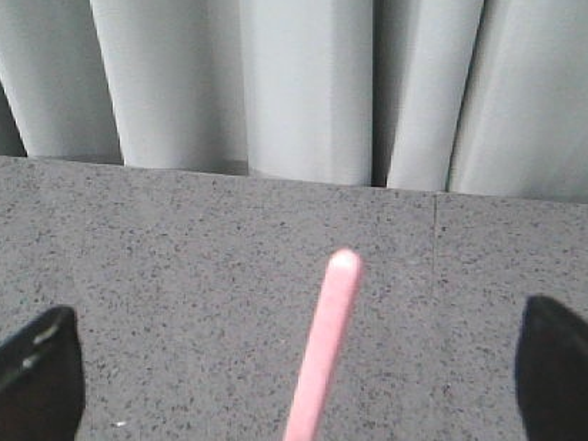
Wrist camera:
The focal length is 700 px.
Q1. the depth at point (163, 337)? (in cm) Round it.
A1. Seen from the camera, point (163, 337) lies at a depth of 41 centimetres.

Q2. If I'm looking through this camera, how far away is point (463, 107)? (in cm) Round it.
A2. The camera is separated from point (463, 107) by 46 centimetres.

Q3. I want the one farther from the camera, point (457, 196) or point (189, 396).
A3. Of point (457, 196) and point (189, 396), the more remote from the camera is point (457, 196).

Q4. Where along the depth axis is point (364, 194), counting from the camera? (in cm) Round it.
A4. Point (364, 194) is at a depth of 50 centimetres.

Q5. Find out if point (219, 163) is farther than 100 centimetres from the camera
A5. no

Q6. depth from camera for point (521, 114)
(in cm) Round it.
A6. The distance between the camera and point (521, 114) comes out to 44 centimetres.

